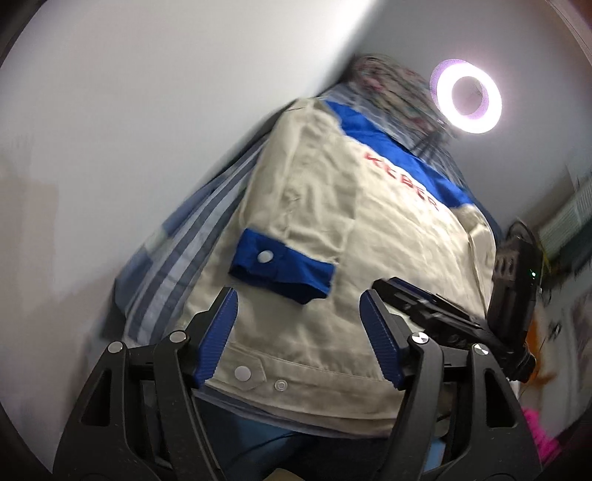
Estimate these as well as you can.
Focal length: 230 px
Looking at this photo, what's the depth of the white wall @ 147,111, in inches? 4.6 inches.
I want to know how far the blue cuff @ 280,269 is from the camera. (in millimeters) 207 millimeters.
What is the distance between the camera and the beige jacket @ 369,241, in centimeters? 32.4 centimeters.
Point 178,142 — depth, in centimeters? 18.4 centimeters.
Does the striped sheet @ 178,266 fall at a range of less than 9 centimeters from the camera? No.
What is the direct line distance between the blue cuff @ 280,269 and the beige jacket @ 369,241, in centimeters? 17.0 centimeters.
